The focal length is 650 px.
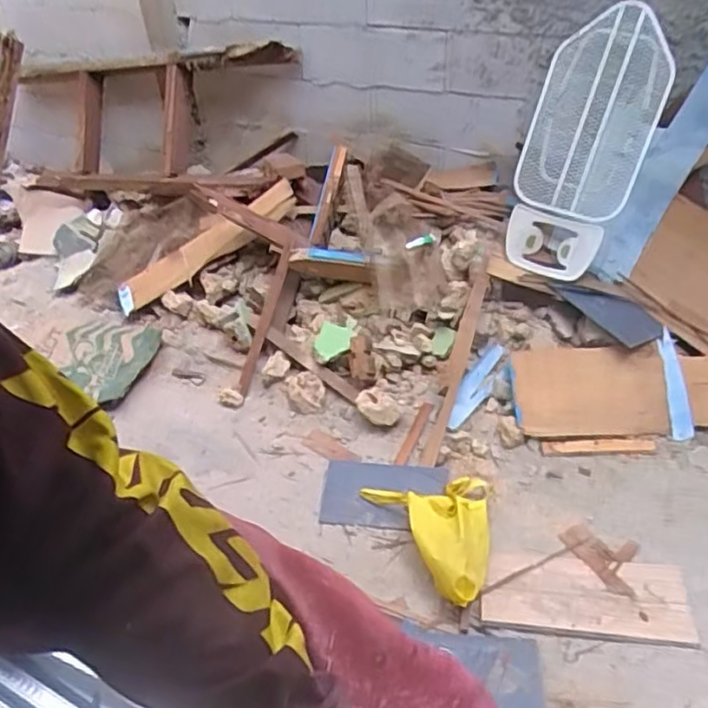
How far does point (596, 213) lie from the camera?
210.7cm

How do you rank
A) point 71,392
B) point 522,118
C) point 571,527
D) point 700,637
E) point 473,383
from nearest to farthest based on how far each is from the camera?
point 71,392 < point 700,637 < point 571,527 < point 473,383 < point 522,118

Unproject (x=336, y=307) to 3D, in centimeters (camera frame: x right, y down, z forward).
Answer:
(-6.3, -16.4, 231.3)

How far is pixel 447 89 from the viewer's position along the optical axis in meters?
2.344

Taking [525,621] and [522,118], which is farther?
[522,118]

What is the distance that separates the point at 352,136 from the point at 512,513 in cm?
150.1

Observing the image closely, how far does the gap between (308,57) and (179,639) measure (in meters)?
2.495

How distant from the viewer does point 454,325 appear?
2.121 metres

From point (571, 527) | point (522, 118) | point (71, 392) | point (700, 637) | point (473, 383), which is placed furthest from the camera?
point (522, 118)

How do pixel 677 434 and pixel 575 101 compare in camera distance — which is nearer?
pixel 677 434

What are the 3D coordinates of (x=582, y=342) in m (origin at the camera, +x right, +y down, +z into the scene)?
(0.700, -0.036, 2.003)

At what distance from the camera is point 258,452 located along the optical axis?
6.809 feet

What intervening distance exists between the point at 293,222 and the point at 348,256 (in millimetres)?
297

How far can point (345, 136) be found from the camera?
2.473 metres

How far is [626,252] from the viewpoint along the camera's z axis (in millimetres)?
2134

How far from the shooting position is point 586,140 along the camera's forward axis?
2.099 metres

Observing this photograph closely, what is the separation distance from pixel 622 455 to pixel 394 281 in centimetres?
88.4

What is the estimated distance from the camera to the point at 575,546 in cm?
165.2

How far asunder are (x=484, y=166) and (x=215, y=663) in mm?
2266

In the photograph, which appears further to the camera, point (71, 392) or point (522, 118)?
point (522, 118)

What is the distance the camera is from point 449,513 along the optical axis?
1.695m

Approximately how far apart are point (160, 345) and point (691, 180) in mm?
1925

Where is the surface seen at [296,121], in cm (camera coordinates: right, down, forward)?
(-23.0, -92.8, 260.5)
